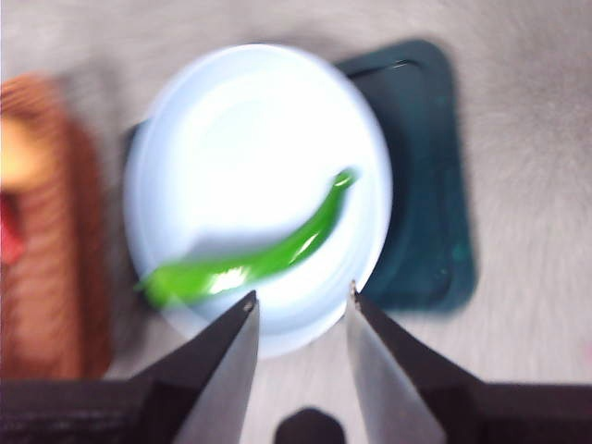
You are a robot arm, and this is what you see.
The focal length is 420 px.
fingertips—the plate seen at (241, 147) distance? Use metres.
It measures 0.189 m.
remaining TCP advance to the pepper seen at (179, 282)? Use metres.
Estimated 0.132 m.
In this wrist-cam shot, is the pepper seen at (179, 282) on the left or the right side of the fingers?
Left for the pepper seen at (179, 282).
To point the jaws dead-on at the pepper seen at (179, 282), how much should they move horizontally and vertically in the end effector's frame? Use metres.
Move the gripper 0.083 m left and 0.068 m down.
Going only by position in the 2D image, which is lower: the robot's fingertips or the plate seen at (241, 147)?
In the 2D image, the robot's fingertips appear lower than the plate seen at (241, 147).
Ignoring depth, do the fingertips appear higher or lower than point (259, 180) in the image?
In the image, the fingertips appear lower than point (259, 180).
